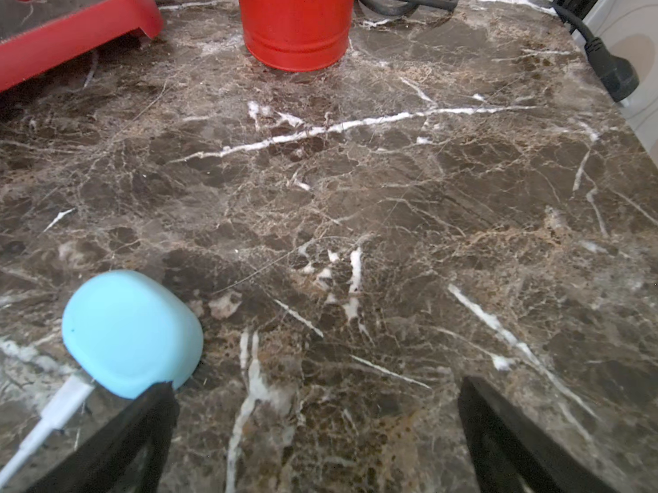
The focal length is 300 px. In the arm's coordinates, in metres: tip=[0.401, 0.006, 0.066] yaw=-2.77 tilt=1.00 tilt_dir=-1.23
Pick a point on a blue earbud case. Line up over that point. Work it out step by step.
Blue earbud case: pixel (131, 332)
Spot straight below the gripper: (310, 402)
Error right in the image ≈ -0.076 m
Error up in the image ≈ 0.021 m
Image right, in the arm's axes = (cos(yaw), sin(yaw)) = (cos(-2.77), sin(-2.77)) = (-0.932, -0.363)
Image up, in the arm's axes = (-sin(yaw), cos(yaw)) = (0.363, -0.932)
Move = error right × image right + error up × image up = -0.076 × (-0.932, -0.363) + 0.021 × (0.363, -0.932) = (0.078, 0.008) m
New position = tip + move = (0.401, 0.006) + (0.078, 0.008) = (0.479, 0.014) m
Length of the move = √(0.078² + 0.008²) = 0.078 m
Lined up to begin with (within 0.02 m)? 0.078 ≥ 0.02, so no
